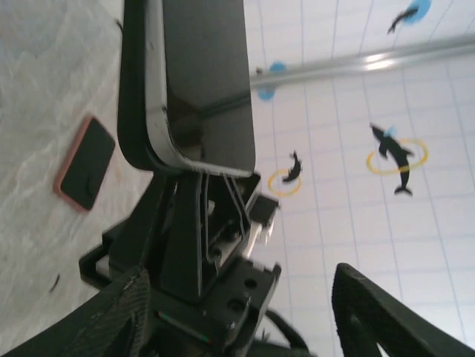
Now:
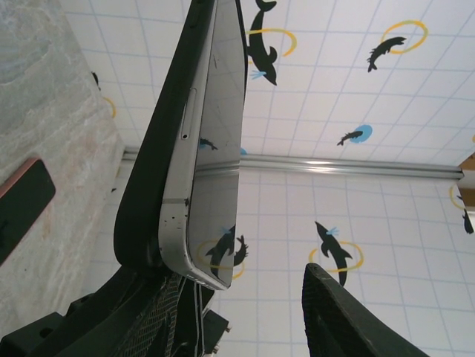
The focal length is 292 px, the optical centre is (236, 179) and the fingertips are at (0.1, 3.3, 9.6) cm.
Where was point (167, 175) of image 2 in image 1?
[145, 90]
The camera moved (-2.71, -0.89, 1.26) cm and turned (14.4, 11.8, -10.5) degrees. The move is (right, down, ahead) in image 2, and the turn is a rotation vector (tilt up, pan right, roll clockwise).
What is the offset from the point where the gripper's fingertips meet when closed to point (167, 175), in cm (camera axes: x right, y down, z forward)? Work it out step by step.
Match in image 1: (145, 90)
Lens distortion: small
With the camera's turn undone = (145, 90) rotated by (-14.4, -11.8, 10.5) degrees = (93, 141)
Parallax in x = 93 - 167 = -74 px
Pixels from centre = 93 - 236 = -143 px
Depth = (focal length * move right - pixels from centre * move ahead) / parallax = (292 * (-2.71) - (-143) * 1.26) / (-74) = (-791.32 - (-180.18)) / (-74) = -611.14 / (-74) = 8.3 cm
Right of the camera = (x - centre x) * depth / focal length = (167 - 236) * 8.3 / 292 = -2.0 cm
Down from the camera = (y - centre y) * depth / focal length = (175 - 179) * 8.3 / 292 = -0.1 cm
Offset = (right, down, depth) - fingertips = (-2.0, -0.1, 8.3) - (0.1, 3.3, 9.6) = (-2.1, -3.4, -1.3) cm
Between the fingers? no
